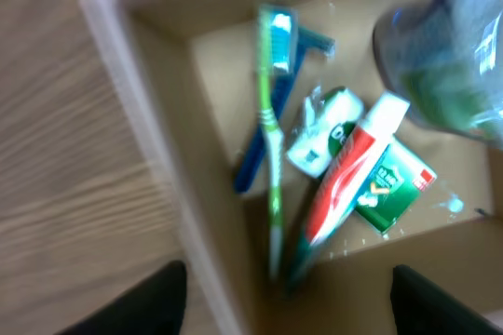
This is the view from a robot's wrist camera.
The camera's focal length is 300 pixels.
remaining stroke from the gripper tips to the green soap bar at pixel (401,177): 10 centimeters.
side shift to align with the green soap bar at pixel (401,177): 7 centimeters right.
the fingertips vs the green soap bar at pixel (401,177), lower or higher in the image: Lower.
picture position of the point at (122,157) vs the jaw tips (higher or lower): Higher.
